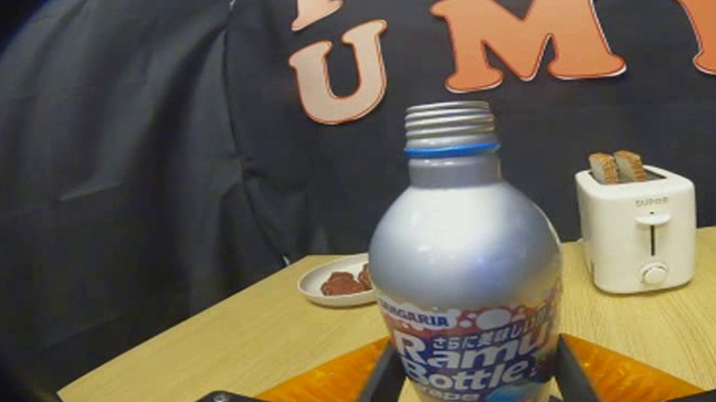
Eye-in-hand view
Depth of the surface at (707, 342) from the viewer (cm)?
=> 18.9 centimeters
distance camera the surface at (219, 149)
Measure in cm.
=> 126.3 centimeters
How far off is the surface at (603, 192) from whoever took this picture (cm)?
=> 34.4 centimeters
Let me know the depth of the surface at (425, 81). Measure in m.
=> 0.845 meters
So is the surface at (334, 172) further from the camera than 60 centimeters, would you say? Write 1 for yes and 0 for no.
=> 1
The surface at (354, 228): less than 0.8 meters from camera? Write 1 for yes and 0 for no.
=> 0
